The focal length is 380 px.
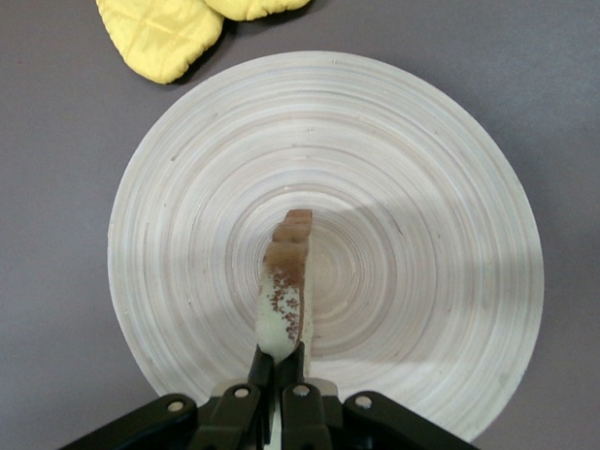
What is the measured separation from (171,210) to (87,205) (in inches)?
4.34

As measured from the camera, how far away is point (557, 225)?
0.25 meters

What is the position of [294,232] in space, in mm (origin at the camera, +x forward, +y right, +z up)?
(179, -2, -3)

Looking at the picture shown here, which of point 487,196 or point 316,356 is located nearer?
point 487,196

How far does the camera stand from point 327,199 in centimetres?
26.7

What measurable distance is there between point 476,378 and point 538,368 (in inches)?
2.51

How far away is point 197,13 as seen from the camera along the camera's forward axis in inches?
10.58

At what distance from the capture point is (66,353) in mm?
375

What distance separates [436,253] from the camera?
0.24 m

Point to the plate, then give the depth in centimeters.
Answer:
(418, 185), 24.1 centimeters

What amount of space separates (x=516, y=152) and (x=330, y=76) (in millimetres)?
135

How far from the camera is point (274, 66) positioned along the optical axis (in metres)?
0.24

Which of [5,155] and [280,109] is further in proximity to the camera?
[5,155]

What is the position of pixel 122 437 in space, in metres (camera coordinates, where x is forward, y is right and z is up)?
(0.096, -0.046, -0.055)

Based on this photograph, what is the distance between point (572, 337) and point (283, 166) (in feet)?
0.77

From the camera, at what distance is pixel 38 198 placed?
1.163ft

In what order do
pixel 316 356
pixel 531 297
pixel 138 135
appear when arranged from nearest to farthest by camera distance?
pixel 531 297 → pixel 316 356 → pixel 138 135

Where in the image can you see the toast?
(286, 293)

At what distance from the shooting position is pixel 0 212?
368 millimetres
